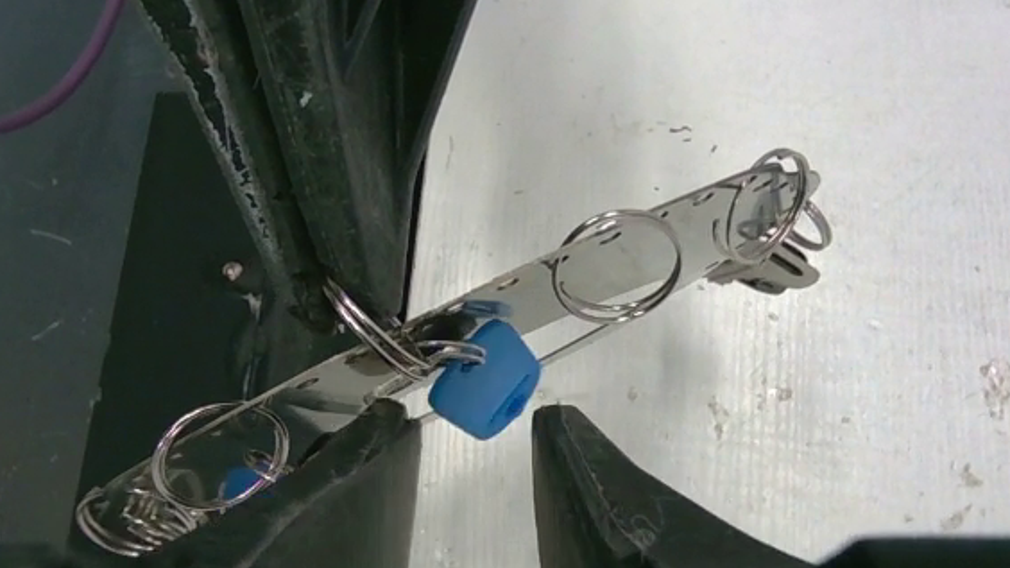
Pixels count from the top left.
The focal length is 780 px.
| the blue key seen at (x=479, y=393) len (cm) | 2 |
